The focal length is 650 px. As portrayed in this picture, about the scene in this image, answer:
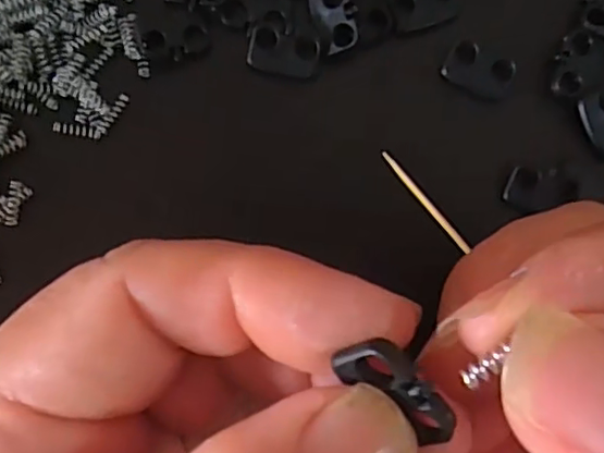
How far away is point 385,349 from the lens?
8.7cm

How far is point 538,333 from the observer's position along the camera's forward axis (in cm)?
7.8

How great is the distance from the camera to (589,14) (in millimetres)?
171

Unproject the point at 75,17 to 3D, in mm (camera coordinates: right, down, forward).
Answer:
(-56, -52, 161)

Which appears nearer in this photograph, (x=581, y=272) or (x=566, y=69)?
(x=581, y=272)

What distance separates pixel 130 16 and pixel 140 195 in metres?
0.045

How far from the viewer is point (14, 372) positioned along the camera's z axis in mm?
89

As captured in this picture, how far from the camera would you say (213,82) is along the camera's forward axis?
168 millimetres

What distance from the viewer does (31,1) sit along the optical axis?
15.9 cm

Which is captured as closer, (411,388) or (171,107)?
(411,388)

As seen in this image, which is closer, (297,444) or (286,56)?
(297,444)

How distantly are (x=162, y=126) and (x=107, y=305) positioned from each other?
85mm

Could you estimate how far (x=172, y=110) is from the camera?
6.56 inches

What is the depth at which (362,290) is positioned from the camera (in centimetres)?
9.0

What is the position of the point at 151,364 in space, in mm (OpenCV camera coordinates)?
(-22, 20, 95)

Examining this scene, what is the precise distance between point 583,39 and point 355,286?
11.7 centimetres

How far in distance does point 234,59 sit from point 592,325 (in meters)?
0.115

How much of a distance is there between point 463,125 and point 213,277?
0.105m

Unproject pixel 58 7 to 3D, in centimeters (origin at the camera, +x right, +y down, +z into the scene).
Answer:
(-6.0, -5.4, 16.0)

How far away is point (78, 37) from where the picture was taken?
16.0cm
